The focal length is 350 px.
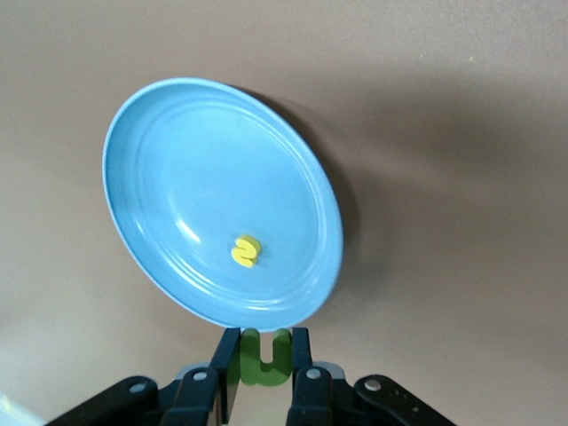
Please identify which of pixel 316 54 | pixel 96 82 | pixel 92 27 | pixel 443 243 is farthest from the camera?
pixel 96 82

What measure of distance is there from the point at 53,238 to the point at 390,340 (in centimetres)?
36.2

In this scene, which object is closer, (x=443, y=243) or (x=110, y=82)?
(x=443, y=243)

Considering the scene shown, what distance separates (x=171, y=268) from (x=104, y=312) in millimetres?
171

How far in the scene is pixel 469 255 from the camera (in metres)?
0.21

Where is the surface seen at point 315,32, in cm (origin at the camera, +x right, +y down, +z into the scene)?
(1.6, -10.1, 18.8)

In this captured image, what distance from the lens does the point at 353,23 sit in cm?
17.9

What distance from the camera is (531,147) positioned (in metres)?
0.17

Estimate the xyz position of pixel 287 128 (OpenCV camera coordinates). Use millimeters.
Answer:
(1, -49, 190)

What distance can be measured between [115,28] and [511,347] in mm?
343

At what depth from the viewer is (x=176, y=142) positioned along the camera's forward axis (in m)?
0.25

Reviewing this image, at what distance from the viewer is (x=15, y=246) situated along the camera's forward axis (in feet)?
1.36

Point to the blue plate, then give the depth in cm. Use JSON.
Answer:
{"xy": [177, 177], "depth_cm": 26.4}

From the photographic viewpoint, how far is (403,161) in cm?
20.0

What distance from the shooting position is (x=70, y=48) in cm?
25.5

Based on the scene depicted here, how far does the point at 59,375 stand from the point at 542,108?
0.69 m

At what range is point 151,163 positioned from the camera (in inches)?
10.44

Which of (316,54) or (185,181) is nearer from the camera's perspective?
(316,54)
